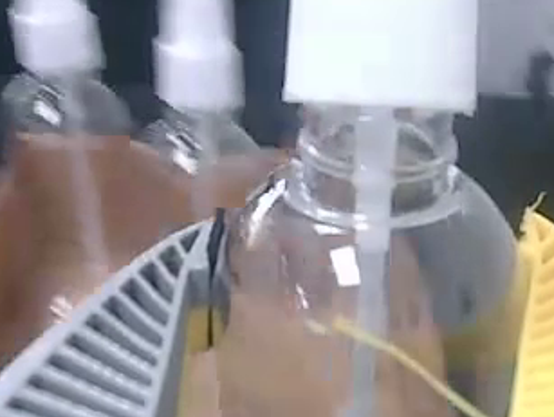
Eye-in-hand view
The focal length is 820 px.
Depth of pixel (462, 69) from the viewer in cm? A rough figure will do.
10
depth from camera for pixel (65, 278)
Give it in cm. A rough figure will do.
35
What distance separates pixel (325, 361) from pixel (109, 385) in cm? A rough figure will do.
3
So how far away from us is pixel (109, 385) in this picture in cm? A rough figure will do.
10
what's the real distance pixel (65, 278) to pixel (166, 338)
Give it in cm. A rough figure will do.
26
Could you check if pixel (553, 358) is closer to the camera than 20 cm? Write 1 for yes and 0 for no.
1
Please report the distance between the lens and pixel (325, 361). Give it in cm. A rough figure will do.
11
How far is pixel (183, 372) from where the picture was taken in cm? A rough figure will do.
11
